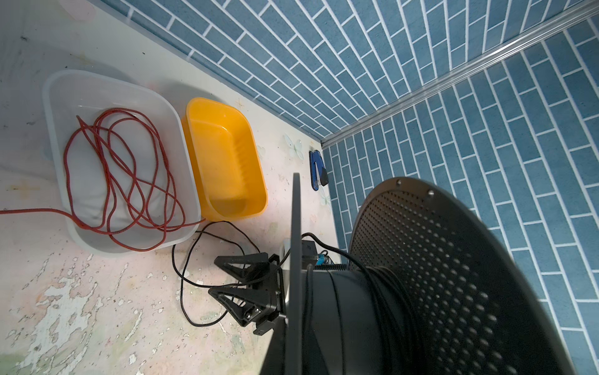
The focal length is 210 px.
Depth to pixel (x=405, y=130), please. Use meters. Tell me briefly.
The depth is 0.803 m.
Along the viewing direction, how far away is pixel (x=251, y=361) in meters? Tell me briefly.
I'd say 0.453 m.
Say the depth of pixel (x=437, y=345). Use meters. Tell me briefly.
Around 0.088 m.
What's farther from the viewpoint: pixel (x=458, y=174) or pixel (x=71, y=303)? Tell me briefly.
Pixel (x=458, y=174) is more distant.
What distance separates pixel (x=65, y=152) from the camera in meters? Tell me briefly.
Approximately 0.300 m.
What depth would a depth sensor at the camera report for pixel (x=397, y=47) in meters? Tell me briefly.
About 0.589 m from the camera.
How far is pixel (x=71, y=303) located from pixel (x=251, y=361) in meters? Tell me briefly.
About 0.333 m, straight-line.
